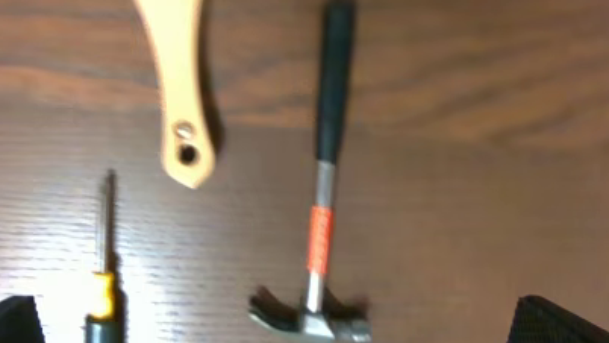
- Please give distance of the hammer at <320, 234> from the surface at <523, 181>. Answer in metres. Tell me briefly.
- Close to 0.117 m.
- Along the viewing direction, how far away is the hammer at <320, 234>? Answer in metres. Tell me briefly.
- 0.264 m from the camera.
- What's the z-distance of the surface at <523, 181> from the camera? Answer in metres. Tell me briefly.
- 0.280 m or so.
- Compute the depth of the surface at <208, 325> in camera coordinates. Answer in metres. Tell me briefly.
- Depth: 0.275 m.
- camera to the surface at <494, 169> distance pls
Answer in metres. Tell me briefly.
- Looks like 0.277 m.
